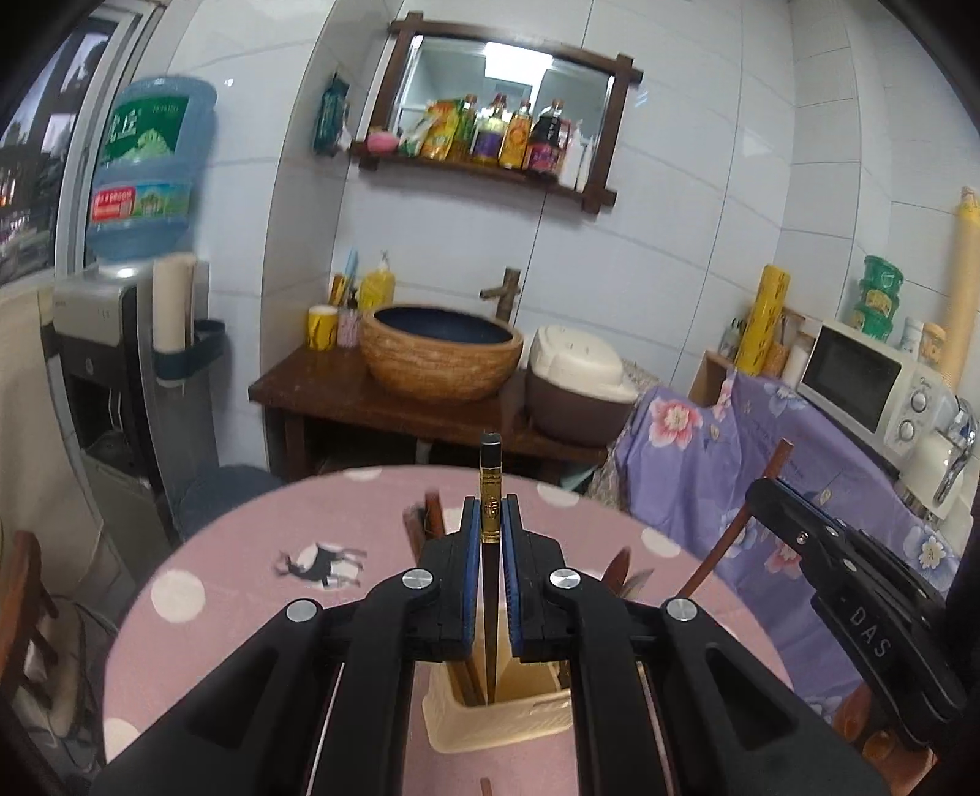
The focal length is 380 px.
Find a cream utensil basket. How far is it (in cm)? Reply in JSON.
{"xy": [490, 723], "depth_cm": 17.3}
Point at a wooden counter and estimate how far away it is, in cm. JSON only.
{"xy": [368, 398], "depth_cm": 76.0}
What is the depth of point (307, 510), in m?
0.440
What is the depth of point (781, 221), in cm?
95.7
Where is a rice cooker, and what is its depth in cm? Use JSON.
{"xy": [576, 380], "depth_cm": 68.9}
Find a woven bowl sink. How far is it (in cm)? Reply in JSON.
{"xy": [441, 356], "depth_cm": 71.7}
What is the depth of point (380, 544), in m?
0.427
